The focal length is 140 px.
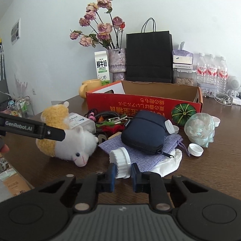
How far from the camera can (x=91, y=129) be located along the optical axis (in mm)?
296

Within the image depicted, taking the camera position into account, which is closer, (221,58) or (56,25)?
(221,58)

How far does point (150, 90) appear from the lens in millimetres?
542

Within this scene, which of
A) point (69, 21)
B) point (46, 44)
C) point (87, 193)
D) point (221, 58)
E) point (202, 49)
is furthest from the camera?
point (46, 44)

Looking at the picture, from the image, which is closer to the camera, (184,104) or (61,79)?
(184,104)

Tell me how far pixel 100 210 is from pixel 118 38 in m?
0.926

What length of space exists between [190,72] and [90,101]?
49.4 centimetres

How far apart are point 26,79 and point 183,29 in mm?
1893

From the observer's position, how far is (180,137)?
10.23 inches

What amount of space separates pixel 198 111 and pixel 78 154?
0.856ft

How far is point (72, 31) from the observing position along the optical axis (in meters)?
0.925

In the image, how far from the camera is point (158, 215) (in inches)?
1.78

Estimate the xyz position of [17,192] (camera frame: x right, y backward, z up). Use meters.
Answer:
(-0.894, -0.806, -0.586)

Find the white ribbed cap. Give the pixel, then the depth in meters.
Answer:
[120,162], 0.136 meters

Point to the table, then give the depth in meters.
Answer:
(225, 167), 0.180 meters

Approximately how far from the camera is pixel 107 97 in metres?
0.379

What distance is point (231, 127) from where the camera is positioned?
299 mm

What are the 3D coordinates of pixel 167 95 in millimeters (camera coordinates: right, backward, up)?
(184, -514, 102)

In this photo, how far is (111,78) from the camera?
866 millimetres
